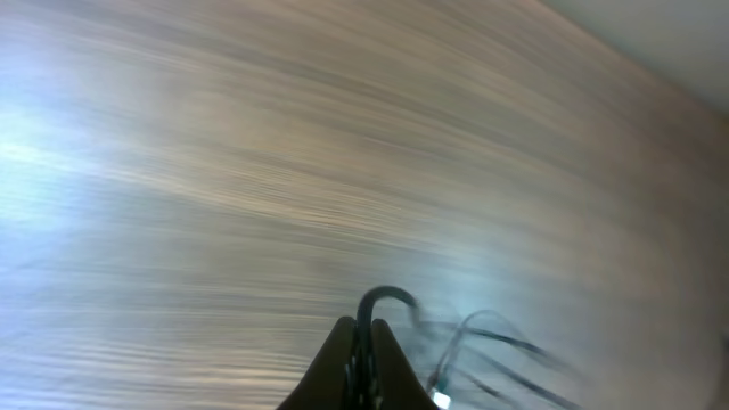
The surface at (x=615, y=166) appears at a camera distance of 57.1 cm.
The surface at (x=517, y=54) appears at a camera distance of 49.6 cm.
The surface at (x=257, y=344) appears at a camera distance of 32.8 cm.
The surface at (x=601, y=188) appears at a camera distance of 55.3 cm.
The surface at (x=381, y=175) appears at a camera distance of 39.3 cm.
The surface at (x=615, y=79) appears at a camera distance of 58.7 cm.
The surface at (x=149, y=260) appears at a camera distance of 29.7 cm.
